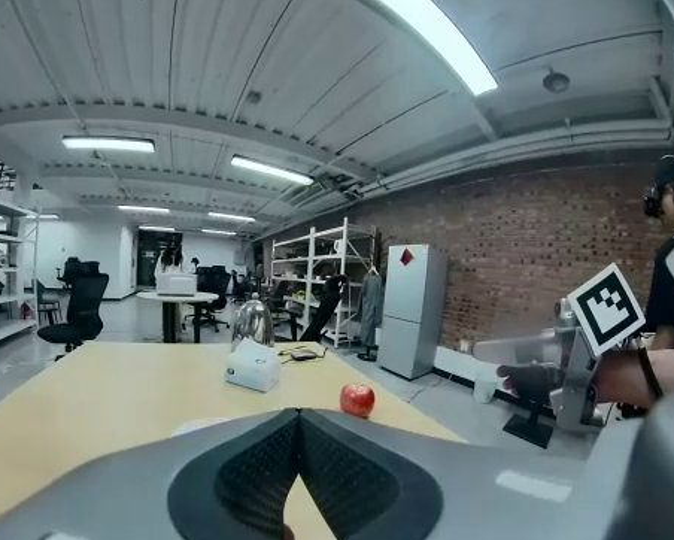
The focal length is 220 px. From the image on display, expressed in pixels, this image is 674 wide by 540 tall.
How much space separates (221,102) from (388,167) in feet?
8.143

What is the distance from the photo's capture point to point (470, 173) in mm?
2626

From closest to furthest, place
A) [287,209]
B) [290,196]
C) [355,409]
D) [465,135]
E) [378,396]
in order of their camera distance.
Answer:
[355,409] → [378,396] → [465,135] → [290,196] → [287,209]

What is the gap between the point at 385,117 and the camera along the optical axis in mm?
2322

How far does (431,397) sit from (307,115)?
323.3 cm

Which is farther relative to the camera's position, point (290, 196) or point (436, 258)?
point (290, 196)

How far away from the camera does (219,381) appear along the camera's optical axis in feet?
1.643

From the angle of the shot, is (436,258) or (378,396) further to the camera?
(436,258)

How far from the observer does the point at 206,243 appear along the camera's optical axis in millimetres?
4683

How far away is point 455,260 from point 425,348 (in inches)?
43.77

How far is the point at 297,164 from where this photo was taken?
3.459 metres

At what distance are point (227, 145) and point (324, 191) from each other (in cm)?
174.8

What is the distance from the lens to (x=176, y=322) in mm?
2417

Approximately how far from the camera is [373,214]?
3813 millimetres

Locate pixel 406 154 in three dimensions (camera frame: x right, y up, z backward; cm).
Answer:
(98.9, 161.0, -305.2)

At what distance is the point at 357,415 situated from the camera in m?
0.414

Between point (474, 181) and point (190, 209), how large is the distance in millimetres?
5335

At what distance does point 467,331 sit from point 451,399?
0.821 meters

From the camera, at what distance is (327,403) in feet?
1.576

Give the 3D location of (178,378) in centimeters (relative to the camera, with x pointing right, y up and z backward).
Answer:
(-42.1, -28.5, -46.2)

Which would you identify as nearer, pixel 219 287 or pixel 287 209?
pixel 219 287

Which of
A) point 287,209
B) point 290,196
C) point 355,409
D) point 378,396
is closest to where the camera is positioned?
point 355,409

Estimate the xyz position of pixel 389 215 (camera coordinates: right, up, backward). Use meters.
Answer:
(0.826, 0.848, -3.545)
